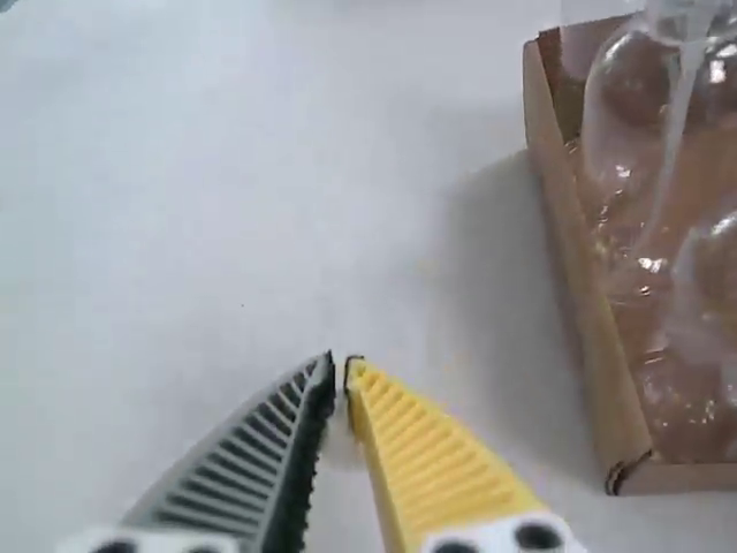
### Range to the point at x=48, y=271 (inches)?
11.0 in.

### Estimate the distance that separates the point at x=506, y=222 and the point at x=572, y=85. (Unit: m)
0.056 m.

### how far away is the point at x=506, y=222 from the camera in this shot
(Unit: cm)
21.2 cm.

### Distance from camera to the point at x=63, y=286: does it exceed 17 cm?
Yes.

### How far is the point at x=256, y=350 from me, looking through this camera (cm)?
21.5 cm.

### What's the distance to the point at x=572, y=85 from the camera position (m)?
0.180 m.

